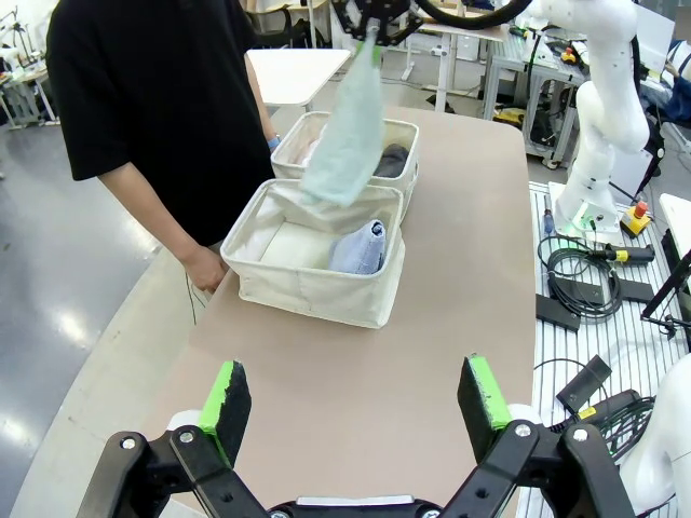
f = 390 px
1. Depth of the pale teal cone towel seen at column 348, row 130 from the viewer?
The pale teal cone towel seen at column 348, row 130 is at a depth of 20.3 inches.
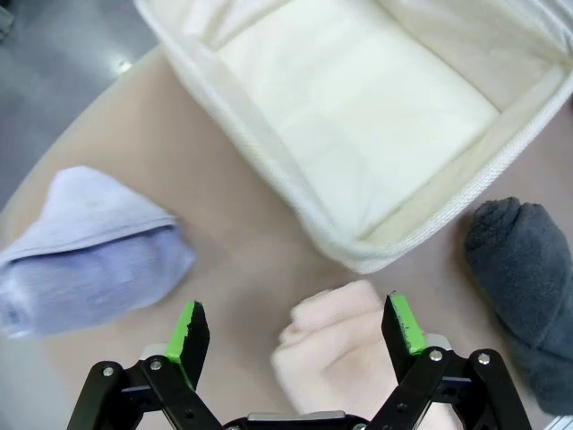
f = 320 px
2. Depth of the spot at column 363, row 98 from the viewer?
The spot at column 363, row 98 is at a depth of 10.8 inches.
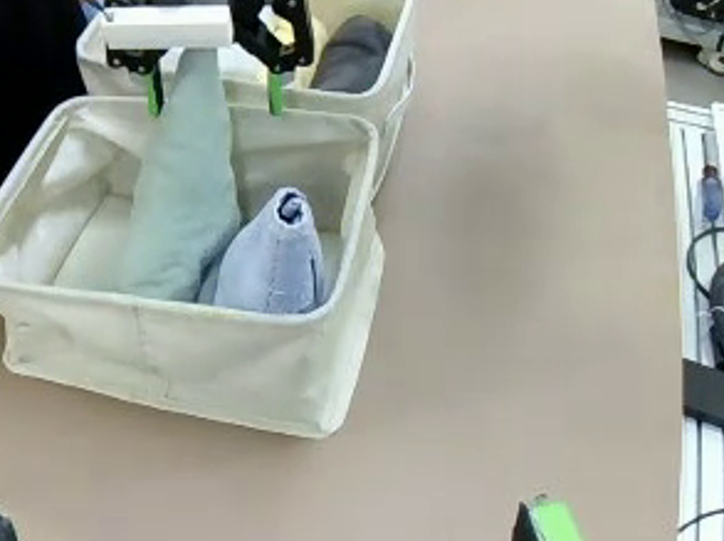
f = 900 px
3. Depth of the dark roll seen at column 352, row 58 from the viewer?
The dark roll seen at column 352, row 58 is at a depth of 33.8 inches.
